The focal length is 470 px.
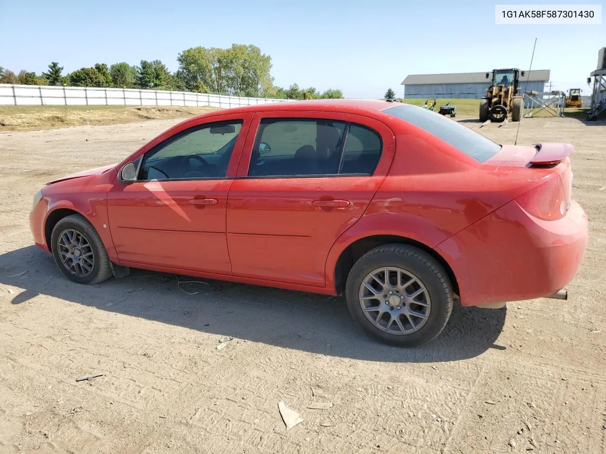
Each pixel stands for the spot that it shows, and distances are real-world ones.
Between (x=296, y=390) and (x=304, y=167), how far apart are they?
1.64m

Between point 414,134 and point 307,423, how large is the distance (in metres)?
2.03

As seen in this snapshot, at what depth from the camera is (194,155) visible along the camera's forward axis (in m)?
4.40

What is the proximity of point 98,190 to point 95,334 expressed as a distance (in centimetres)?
147

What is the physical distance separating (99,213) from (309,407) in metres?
2.94

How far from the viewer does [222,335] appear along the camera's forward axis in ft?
12.3

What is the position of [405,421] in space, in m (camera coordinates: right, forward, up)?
(0.59, 2.71, -1.11)

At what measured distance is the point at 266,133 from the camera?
388 cm

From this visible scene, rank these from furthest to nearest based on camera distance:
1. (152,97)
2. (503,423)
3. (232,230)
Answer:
(152,97), (232,230), (503,423)

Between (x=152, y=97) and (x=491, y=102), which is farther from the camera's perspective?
(x=152, y=97)

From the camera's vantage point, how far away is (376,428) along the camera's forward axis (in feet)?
8.73

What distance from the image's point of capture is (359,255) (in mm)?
3686

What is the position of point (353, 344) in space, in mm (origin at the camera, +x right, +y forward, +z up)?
(381, 3543, -880)

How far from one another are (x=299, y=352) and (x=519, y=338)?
165 cm

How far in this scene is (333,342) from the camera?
359 cm

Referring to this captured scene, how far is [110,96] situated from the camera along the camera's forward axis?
41125 mm

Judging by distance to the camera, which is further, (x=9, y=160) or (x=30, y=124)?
(x=30, y=124)

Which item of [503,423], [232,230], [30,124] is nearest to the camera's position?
[503,423]

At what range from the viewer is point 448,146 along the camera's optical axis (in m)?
3.30

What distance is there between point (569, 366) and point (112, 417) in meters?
2.95

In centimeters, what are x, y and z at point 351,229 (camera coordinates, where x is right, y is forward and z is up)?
(35, 338, -2)

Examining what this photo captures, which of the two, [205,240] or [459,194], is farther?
[205,240]

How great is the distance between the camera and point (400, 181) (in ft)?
10.7
